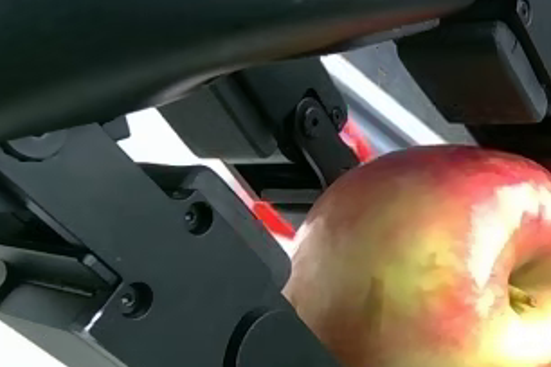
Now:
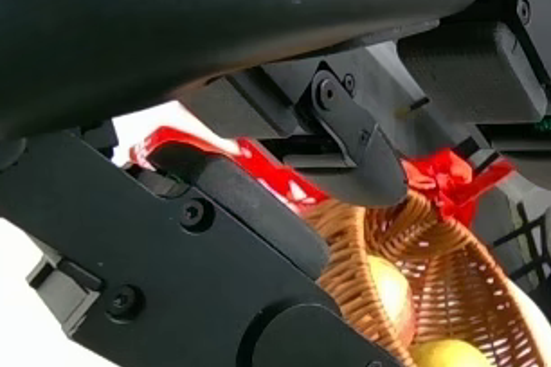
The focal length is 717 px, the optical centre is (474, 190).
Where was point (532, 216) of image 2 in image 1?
out of view
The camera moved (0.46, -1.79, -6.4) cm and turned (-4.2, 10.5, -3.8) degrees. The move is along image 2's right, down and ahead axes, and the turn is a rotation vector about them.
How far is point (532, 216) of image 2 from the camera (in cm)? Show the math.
In image 1: out of view, so can't triangulate
Depth ~ 424.2 cm
